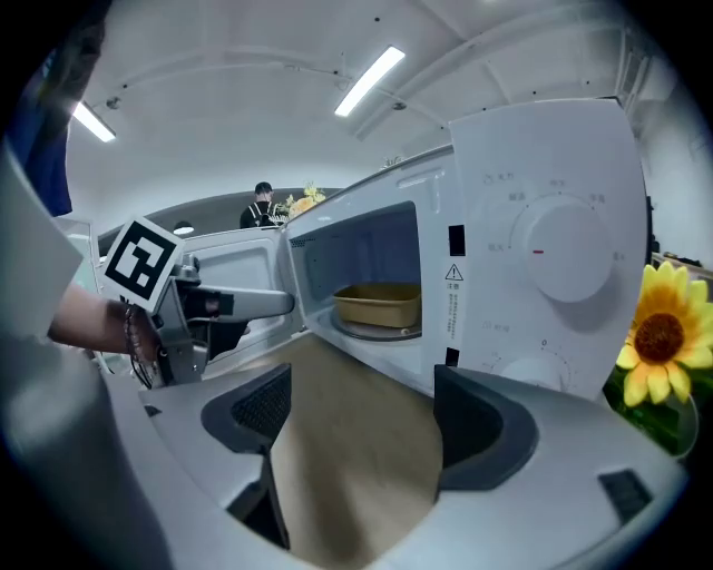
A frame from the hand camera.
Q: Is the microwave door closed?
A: No, the door is open.
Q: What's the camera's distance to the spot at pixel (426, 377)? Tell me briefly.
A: About 6.3 inches from the camera.
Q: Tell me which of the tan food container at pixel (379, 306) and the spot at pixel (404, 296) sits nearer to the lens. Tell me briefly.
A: The tan food container at pixel (379, 306) is in front.
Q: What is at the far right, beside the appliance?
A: It is a yellow sunflower with a brown center.
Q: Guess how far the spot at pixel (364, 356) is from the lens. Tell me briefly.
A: Maybe 9.3 inches.
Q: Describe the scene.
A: A two-jawed gripper points across a tan surface in a bright white room with strip lights on the ceiling. Ahead is a white appliance with dials and its door open, and another gripper device with a black-and-white marker is on the left. A person in dark clothes stands in the background.
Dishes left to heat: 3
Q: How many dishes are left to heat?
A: 3 dishes
